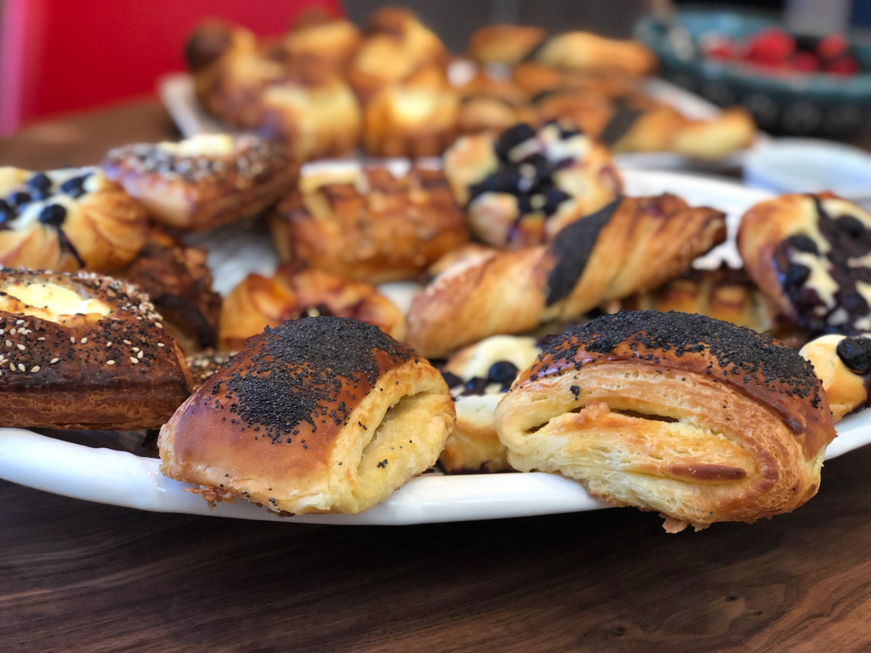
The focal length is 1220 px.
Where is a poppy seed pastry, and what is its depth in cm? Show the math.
Position in the image: (673, 418)
Endpoints: (506, 394), (833, 436)
Span in the image = √((833 - 506)² + (436 - 394)²) = 330 px
Physical span ≈ 8.8 cm
Depth = focal length × physical span / span in the image = 1220 × 8.8 / 330 = 32.5 cm
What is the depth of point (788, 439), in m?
0.32
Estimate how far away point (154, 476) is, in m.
0.33
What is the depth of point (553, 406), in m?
0.34
